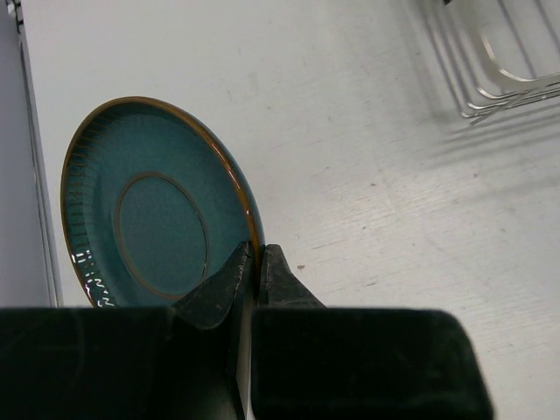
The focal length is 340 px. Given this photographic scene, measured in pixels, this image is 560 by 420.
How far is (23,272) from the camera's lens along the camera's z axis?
0.376 m

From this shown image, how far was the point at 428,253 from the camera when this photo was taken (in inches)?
12.43

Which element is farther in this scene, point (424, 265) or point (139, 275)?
point (424, 265)

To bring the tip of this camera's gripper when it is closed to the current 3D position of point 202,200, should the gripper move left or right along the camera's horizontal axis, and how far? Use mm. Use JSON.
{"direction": "left", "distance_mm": 28}

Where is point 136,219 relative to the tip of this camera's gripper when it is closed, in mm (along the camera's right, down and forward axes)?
(-70, -14, 39)

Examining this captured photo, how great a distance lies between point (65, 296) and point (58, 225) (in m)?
0.077

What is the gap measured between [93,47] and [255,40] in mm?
199

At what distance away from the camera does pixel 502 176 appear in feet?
1.043

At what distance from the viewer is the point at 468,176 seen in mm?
322

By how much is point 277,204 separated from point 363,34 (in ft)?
0.668

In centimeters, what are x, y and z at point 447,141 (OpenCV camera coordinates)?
(16.9, -7.0, 33.1)

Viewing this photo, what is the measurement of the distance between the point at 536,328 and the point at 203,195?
1.016 feet

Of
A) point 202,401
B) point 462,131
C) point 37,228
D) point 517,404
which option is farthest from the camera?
point 37,228

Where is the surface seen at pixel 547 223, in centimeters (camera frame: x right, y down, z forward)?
(24.6, 0.9, 30.5)

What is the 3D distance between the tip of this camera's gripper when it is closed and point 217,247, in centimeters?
2.7

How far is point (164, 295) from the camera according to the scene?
0.193m

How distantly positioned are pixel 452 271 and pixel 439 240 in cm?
3.0

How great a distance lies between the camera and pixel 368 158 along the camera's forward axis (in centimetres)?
33.9

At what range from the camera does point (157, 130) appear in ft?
0.530

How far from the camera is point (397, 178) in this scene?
33.2cm

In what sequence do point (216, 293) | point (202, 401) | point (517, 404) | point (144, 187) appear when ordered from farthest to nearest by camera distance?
point (517, 404)
point (144, 187)
point (216, 293)
point (202, 401)

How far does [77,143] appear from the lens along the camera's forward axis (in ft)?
0.599

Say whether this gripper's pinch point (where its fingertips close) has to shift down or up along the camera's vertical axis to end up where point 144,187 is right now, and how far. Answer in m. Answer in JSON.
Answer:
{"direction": "up", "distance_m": 0.030}

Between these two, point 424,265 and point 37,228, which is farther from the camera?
point 37,228

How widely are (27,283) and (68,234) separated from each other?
0.238m

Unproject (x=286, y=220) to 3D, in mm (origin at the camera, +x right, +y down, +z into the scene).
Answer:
(13, 8, 340)

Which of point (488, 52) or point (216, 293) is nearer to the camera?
point (216, 293)
